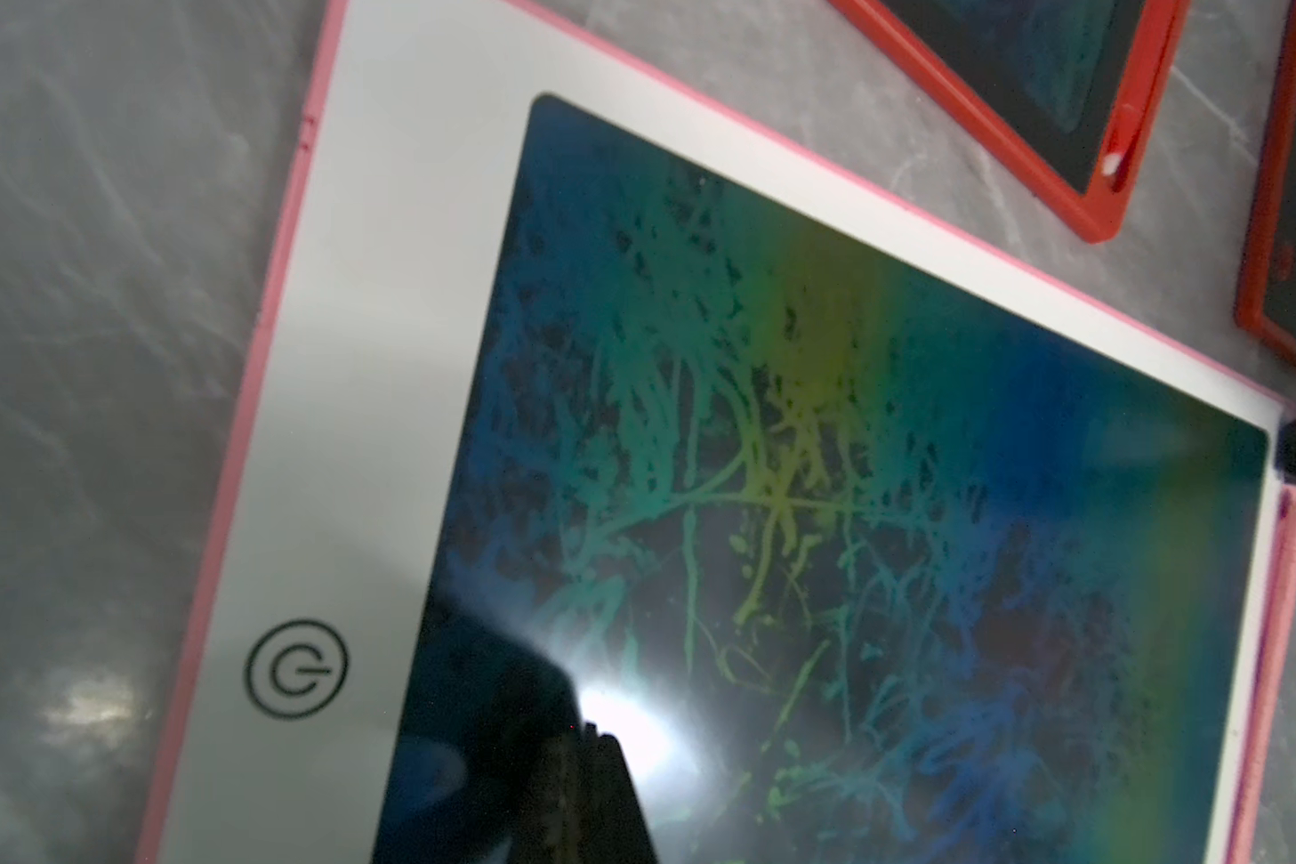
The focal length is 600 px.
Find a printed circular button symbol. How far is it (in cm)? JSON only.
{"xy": [295, 666], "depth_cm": 7.7}
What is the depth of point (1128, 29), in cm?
13.5
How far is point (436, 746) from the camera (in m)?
0.08
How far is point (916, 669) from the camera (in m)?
0.12
